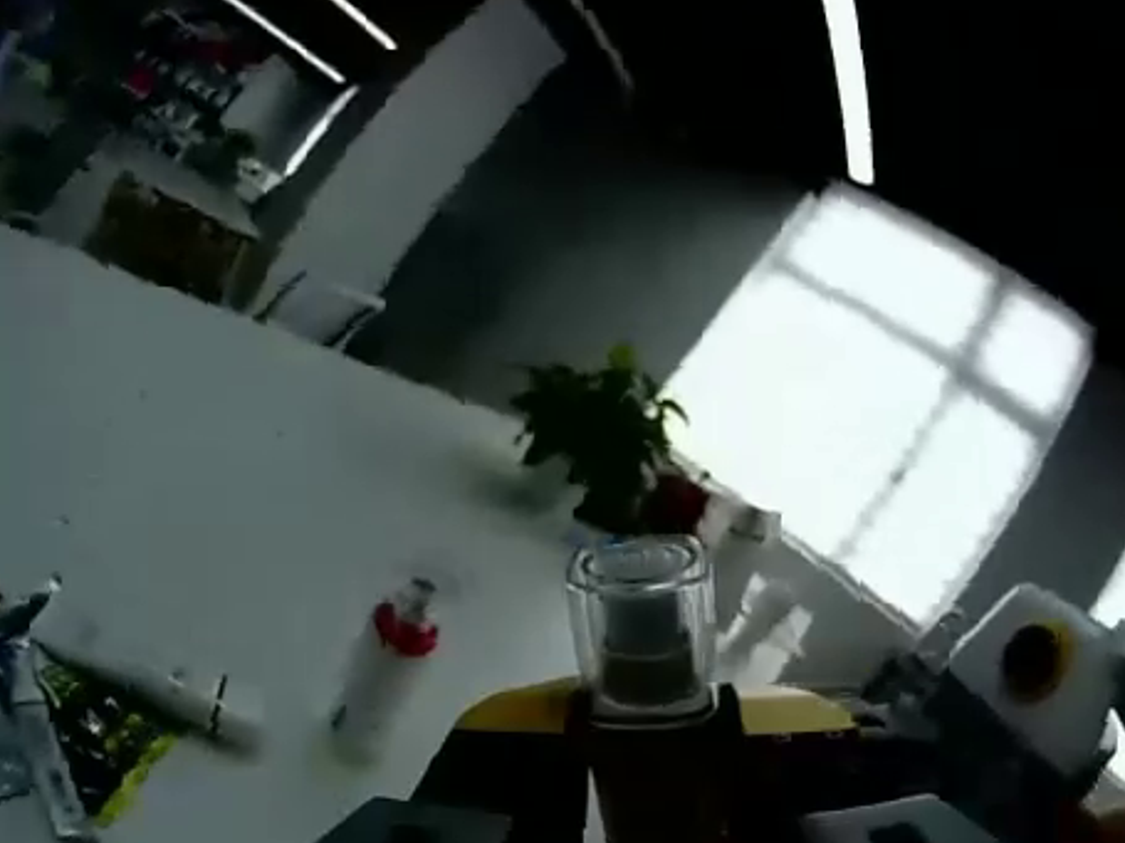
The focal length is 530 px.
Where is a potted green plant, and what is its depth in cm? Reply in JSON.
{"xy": [602, 419], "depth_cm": 105.7}
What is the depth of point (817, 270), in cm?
239.0
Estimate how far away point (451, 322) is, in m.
3.10
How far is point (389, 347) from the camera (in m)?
3.26
